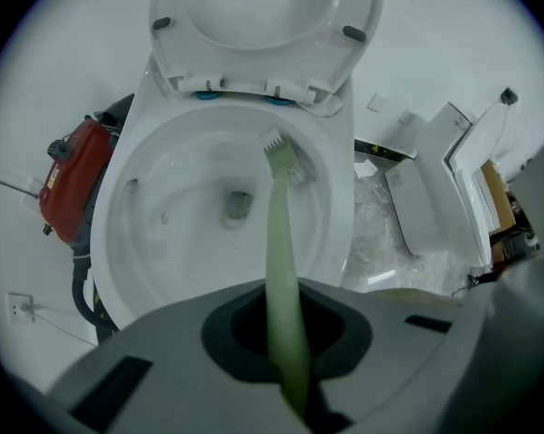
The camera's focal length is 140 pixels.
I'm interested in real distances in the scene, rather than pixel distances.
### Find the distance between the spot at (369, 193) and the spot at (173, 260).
The distance separating the spot at (369, 193) and the spot at (173, 260) is roughly 88.2 cm.

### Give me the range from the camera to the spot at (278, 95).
Along the camera's viewing axis, the spot at (278, 95) is 19.7 cm out.

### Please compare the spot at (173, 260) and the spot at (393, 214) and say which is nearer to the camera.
Of the spot at (393, 214) and the spot at (173, 260), the one nearer the lens is the spot at (173, 260).

